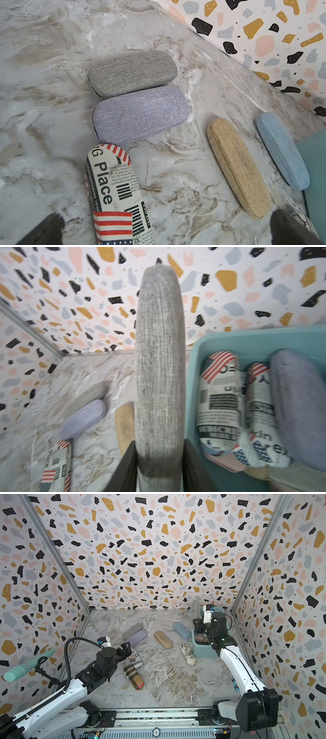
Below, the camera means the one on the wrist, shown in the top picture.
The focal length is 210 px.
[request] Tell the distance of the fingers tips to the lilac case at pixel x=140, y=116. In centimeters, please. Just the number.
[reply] 20.2
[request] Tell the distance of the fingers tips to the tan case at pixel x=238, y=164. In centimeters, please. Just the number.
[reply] 27.5
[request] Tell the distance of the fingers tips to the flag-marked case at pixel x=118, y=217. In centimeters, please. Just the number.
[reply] 14.3
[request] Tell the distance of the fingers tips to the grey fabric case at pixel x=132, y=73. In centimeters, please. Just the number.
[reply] 24.0
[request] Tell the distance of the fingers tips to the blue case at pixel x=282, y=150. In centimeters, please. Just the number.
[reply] 40.9
